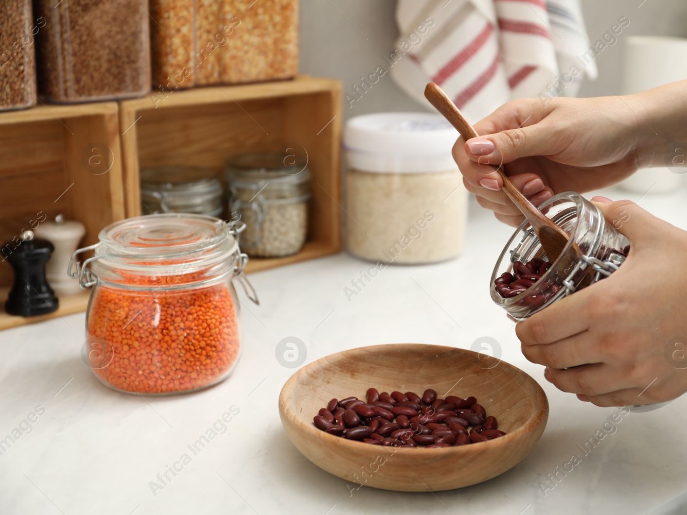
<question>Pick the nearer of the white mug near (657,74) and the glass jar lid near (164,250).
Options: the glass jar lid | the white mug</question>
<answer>the glass jar lid</answer>
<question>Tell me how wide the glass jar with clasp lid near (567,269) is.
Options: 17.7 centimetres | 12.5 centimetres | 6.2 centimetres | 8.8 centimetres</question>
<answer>8.8 centimetres</answer>
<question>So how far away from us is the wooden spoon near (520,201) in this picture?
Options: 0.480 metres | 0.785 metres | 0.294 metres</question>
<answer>0.785 metres</answer>
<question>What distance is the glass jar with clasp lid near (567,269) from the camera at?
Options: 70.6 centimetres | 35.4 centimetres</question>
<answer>70.6 centimetres</answer>
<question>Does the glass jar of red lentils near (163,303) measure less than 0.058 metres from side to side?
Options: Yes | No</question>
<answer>No</answer>
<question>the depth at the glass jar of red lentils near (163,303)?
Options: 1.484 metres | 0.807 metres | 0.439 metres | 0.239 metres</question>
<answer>0.807 metres</answer>
